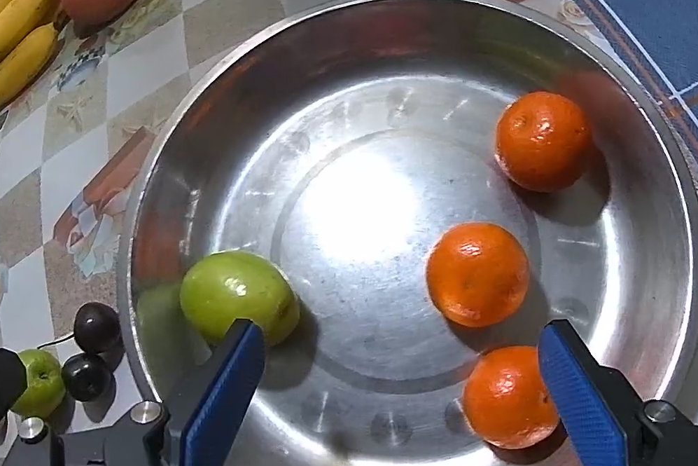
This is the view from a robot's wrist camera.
In a left-to-right mirrored copy of this picture, which half holds the dark purple fruit at pixel (87, 377): left or right? Format: JSON
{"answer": "right"}
If this photo were flipped top to bottom, would the green fruit at pixel (231, 285) appear to the left or right of the dark purple fruit at pixel (87, 377)? Format: JSON
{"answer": "right"}
With x counting up from the image's left edge, would assigning the green fruit at pixel (231, 285)'s x to the orange at pixel (476, 272) by mistake give an x that is too small or too large? Format: JSON
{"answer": "too small"}
